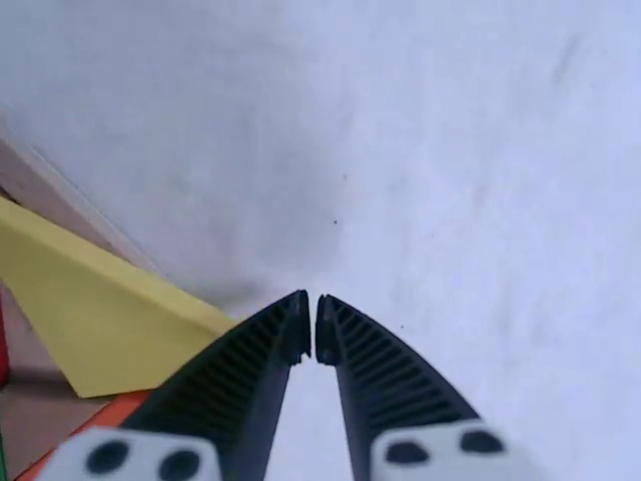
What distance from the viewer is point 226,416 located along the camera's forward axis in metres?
0.085

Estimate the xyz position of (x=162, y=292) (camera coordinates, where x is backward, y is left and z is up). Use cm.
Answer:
(-13.2, 4.9, -1.5)

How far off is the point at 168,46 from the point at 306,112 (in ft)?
0.134

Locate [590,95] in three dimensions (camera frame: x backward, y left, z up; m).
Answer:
(-0.132, -0.075, 0.042)

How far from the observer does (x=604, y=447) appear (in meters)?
0.171

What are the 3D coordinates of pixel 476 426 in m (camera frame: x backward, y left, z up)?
(-0.080, -0.025, -0.033)

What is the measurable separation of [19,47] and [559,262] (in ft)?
0.560

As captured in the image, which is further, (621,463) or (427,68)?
(621,463)

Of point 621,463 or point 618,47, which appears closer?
point 618,47

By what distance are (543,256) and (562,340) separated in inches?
1.30

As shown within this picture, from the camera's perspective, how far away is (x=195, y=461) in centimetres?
7.3

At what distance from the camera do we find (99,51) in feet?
0.401

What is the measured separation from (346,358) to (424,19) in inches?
3.63

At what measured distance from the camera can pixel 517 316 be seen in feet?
0.502

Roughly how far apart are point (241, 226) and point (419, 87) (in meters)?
0.066

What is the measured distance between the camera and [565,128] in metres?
0.134

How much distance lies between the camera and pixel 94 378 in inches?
5.49

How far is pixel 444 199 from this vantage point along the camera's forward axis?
0.139 metres

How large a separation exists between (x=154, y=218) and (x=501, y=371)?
12.7 centimetres

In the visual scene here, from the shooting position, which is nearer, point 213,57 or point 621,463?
point 213,57

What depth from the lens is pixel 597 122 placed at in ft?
0.440
